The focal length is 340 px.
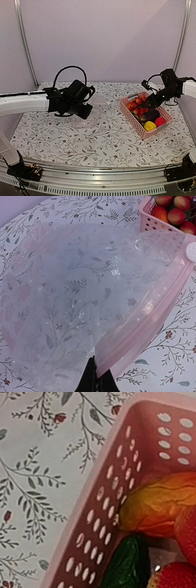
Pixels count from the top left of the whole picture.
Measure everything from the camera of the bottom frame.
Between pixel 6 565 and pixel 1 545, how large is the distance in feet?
0.060

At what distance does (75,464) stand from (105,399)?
0.072 m

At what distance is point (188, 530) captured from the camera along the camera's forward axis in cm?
18.0

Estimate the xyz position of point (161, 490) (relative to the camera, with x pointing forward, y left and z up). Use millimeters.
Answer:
(218, -41, 0)

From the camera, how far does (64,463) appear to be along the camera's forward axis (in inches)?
11.63

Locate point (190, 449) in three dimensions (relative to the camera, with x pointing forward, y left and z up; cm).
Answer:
(22.1, -6.1, 2.7)

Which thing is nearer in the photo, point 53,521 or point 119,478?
point 119,478

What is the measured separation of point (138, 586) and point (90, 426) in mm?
155

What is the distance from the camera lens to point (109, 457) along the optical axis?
200mm

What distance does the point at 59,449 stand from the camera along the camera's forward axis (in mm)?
302

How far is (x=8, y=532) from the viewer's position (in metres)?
0.281

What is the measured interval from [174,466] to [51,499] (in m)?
0.105

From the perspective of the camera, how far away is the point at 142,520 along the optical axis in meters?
0.222

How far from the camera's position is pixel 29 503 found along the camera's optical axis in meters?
0.287

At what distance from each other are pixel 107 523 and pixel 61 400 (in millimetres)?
153

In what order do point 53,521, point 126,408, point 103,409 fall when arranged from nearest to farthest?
1. point 126,408
2. point 53,521
3. point 103,409

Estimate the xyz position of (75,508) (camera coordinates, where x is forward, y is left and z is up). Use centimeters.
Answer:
(18.6, 1.2, -1.0)

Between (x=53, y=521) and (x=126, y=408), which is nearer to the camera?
(x=126, y=408)

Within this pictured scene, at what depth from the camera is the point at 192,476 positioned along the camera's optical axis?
0.714ft

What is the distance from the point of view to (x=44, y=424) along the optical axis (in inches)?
12.48

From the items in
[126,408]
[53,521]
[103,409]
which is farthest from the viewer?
[103,409]

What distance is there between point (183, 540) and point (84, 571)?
0.217 ft

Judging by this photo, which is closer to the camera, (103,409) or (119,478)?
(119,478)
